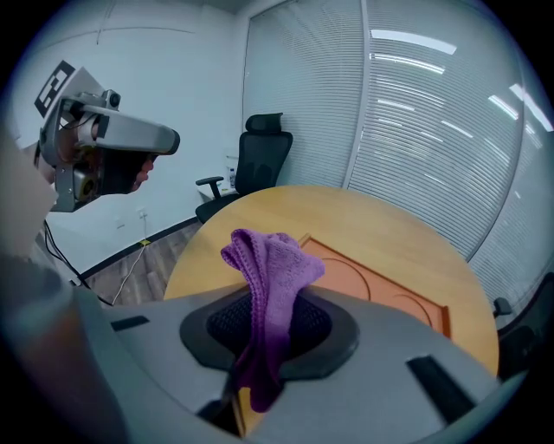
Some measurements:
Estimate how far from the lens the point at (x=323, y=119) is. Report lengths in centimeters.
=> 75.2 centimeters.
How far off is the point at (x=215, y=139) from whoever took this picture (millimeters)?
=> 1252 millimeters.
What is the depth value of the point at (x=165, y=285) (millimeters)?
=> 864 millimeters.
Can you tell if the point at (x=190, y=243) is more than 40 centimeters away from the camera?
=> No.
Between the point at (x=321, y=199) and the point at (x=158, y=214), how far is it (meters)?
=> 1.635 meters.
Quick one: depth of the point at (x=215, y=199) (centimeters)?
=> 112.9 centimeters.
